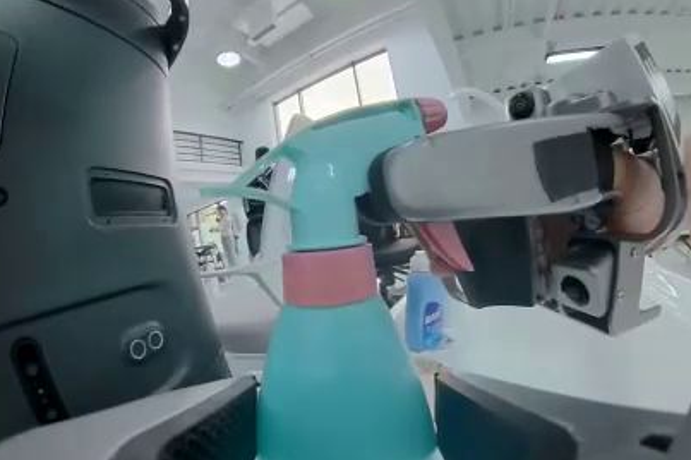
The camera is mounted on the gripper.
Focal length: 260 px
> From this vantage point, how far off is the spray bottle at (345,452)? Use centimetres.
8.3 centimetres
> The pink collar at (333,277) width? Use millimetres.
21 millimetres
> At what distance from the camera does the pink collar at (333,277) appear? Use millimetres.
96 millimetres
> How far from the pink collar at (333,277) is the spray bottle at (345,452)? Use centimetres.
6.7 centimetres
